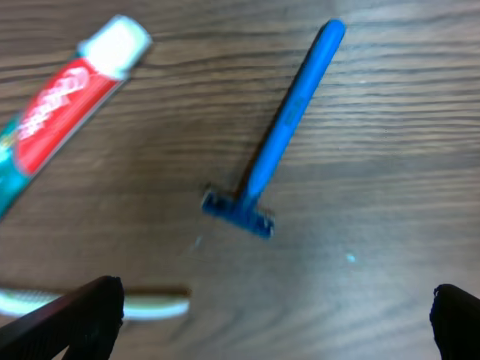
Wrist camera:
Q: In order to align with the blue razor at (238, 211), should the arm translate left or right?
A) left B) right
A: A
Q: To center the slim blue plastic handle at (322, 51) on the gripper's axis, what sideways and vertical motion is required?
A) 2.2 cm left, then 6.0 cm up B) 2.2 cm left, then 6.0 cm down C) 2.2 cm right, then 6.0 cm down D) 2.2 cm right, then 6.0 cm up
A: D
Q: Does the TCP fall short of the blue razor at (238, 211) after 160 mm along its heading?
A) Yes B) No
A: B
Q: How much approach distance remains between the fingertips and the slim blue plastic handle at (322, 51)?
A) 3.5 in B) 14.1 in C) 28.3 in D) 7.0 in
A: A
